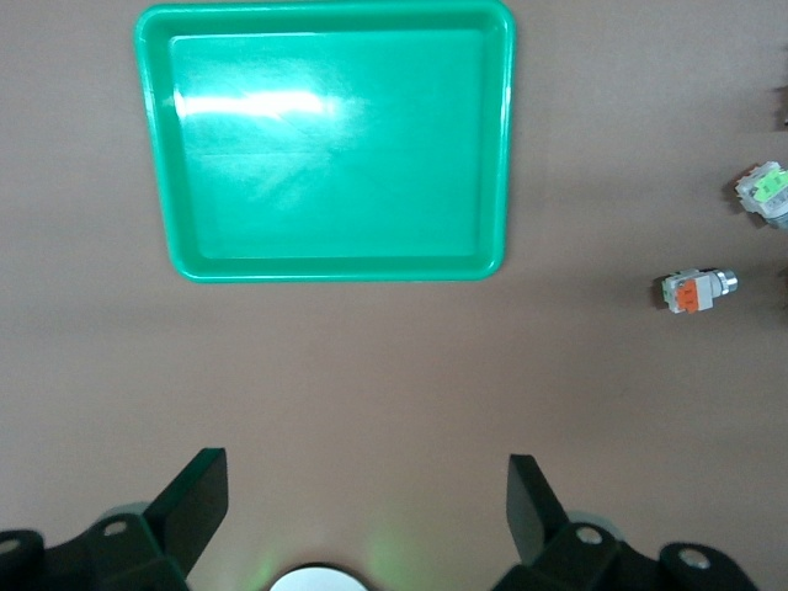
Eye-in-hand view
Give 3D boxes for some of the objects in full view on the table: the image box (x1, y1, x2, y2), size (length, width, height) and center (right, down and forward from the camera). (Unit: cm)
small electrical switch component: [662, 268, 739, 314], [6.9, 4.0, 3.1], [31.5, -1.1, 49.0] cm

